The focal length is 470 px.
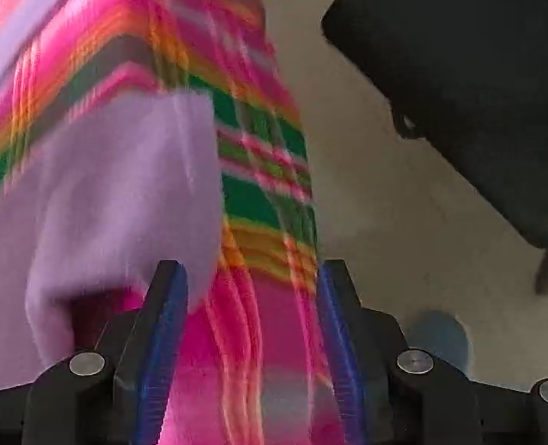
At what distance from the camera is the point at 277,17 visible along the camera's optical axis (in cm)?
130.8

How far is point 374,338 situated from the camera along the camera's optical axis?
0.293 feet

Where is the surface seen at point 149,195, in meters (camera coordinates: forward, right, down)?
(0.156, -0.042, -0.009)

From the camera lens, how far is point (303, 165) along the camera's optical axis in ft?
1.085

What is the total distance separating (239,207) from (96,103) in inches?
3.49

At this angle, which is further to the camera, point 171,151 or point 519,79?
point 519,79

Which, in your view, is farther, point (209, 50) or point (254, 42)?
point (254, 42)

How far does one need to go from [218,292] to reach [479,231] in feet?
2.566

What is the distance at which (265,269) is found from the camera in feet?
0.667

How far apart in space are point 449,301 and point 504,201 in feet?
1.552

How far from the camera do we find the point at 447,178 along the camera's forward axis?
0.901 metres

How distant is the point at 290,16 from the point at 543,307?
1.033m

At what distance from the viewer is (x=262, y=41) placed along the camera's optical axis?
41.4cm

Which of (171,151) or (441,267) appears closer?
(171,151)

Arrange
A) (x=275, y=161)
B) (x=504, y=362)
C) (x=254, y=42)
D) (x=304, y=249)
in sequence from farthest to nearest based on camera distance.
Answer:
1. (x=504, y=362)
2. (x=254, y=42)
3. (x=275, y=161)
4. (x=304, y=249)

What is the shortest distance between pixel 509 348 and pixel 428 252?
0.814ft

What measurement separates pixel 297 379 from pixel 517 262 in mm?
738

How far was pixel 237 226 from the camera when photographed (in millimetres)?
205

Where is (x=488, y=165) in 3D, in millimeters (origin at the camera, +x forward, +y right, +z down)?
(414, 204, -49)

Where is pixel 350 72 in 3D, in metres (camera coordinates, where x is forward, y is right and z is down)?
(1.102, 0.190, -0.362)

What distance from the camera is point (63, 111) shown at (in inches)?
9.30

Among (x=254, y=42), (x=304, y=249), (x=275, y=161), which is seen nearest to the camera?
(x=304, y=249)

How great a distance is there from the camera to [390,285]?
0.896 meters
